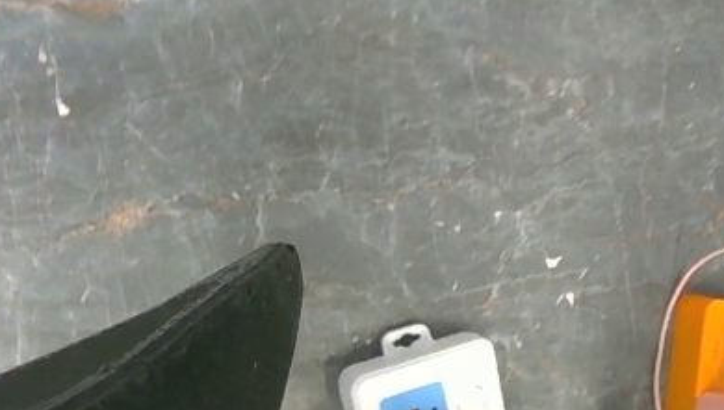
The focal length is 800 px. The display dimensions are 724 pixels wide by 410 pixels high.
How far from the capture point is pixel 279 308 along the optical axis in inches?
5.69

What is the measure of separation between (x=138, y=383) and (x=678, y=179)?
0.460 m

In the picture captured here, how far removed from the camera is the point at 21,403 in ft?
0.293

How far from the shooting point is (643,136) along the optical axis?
0.486 meters

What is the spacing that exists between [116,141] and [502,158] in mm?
200

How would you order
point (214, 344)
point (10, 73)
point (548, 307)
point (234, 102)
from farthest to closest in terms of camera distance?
point (548, 307), point (234, 102), point (10, 73), point (214, 344)

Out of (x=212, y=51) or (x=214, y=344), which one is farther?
(x=212, y=51)

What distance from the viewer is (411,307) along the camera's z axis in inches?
17.54

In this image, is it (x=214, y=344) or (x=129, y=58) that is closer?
(x=214, y=344)

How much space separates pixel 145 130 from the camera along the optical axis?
0.409m

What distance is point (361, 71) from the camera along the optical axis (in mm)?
436

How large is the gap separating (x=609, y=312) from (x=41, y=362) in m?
0.424

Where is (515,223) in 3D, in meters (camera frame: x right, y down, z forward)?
(0.090, 0.011, 0.462)

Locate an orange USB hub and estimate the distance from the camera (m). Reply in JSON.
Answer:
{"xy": [713, 351], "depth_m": 0.466}

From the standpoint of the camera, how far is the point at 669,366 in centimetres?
49.2

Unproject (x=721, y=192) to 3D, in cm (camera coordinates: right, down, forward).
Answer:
(24.0, -0.8, 50.4)

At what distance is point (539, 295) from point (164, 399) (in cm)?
38.7

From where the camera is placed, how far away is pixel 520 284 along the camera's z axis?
1.521ft
